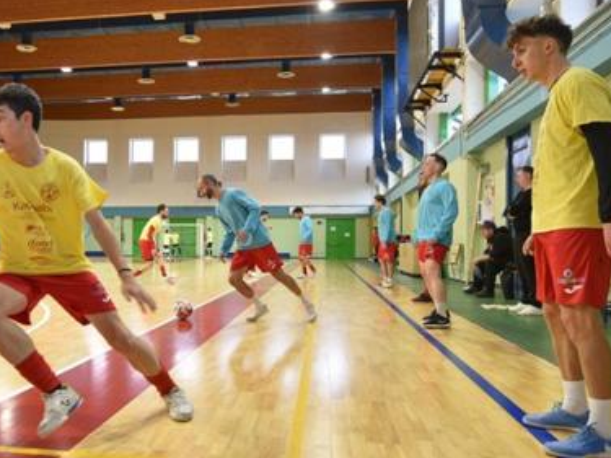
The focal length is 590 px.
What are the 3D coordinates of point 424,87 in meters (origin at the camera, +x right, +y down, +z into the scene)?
(2.76, -3.38, 14.84)

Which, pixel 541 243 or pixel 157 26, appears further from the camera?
pixel 157 26

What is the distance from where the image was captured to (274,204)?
32.2 m

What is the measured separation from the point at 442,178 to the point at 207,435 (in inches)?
205

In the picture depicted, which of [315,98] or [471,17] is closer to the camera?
[471,17]

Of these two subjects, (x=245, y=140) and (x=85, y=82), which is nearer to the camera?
(x=85, y=82)

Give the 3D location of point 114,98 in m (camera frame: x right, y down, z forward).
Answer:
(-9.50, -6.45, 28.69)

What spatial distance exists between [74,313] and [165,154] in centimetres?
3060

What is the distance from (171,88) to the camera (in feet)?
84.2

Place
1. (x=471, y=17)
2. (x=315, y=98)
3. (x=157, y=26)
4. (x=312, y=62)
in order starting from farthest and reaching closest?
(x=315, y=98) > (x=312, y=62) > (x=157, y=26) > (x=471, y=17)

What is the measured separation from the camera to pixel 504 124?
1094 centimetres

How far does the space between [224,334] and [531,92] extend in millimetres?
6142

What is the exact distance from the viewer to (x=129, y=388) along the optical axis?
148 inches

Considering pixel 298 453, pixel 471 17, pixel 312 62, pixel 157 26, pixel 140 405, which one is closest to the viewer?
pixel 298 453

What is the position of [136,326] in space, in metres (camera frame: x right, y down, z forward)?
(-1.95, 1.12, 6.56)

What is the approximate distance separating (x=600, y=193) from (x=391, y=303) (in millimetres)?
7128

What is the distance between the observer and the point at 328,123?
107 ft

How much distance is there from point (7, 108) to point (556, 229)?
2.66 metres

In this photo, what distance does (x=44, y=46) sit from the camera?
1967cm

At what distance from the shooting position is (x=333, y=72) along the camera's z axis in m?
25.1

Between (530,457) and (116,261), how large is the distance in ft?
7.13

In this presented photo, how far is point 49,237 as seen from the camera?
9.51 feet

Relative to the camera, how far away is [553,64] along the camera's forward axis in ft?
9.97
